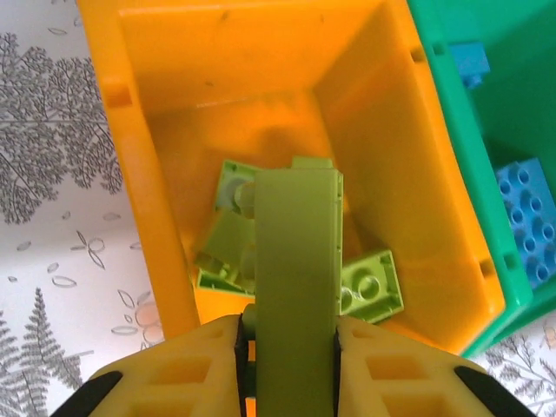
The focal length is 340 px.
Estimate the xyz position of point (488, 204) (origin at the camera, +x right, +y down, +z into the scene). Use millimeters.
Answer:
(82, -2, 132)

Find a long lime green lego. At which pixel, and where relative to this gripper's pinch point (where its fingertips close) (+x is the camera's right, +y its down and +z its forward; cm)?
[295, 252], offset (0.2, -2.4, -1.3)

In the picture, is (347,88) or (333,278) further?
(347,88)

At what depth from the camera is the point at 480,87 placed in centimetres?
23.2

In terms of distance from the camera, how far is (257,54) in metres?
0.146

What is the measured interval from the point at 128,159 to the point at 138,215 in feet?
0.054

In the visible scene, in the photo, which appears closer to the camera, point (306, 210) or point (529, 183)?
point (306, 210)

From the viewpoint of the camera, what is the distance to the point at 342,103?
7.06 inches

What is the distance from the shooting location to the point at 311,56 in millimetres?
163

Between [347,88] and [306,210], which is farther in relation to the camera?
[347,88]

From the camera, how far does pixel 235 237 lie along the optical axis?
14.0 cm

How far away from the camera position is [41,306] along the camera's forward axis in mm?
152

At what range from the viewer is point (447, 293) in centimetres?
14.7

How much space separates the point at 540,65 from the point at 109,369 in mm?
254

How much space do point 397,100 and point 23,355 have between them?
0.198 meters

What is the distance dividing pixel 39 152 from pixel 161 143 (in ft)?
0.183

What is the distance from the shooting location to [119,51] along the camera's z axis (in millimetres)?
100

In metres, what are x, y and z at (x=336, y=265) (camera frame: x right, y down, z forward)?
(0.013, 0.013, 0.081)
